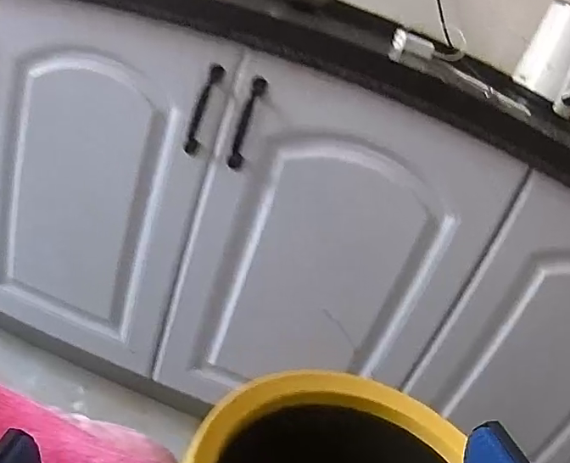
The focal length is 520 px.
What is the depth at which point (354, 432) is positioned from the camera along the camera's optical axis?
0.430m

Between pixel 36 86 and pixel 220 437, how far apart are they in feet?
1.955

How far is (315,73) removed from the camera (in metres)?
0.625

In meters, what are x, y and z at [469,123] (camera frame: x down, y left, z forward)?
(-0.135, -0.224, 0.602)

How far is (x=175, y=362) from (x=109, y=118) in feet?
1.384

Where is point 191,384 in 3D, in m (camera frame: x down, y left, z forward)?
(0.265, 0.162, 0.872)

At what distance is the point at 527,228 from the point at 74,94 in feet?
2.137

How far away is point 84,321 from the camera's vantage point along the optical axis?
0.858 m

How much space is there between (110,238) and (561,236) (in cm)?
66.2

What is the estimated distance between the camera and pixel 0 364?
88.4cm

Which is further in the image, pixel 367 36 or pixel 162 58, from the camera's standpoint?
pixel 367 36

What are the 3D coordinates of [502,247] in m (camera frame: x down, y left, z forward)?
(0.015, -0.298, 0.673)

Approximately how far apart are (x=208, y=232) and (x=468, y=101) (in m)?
0.398

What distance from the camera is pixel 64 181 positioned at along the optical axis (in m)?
0.748

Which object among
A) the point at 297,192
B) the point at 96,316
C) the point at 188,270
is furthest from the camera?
the point at 96,316

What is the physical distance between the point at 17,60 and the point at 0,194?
233 millimetres

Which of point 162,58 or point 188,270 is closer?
point 162,58

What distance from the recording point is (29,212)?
78.2 cm

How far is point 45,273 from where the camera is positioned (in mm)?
828

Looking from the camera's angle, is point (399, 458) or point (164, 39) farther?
point (164, 39)

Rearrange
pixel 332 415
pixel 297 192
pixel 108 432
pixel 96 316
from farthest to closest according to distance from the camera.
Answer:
pixel 96 316
pixel 297 192
pixel 332 415
pixel 108 432

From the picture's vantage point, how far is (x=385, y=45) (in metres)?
0.836

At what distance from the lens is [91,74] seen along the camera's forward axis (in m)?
0.669
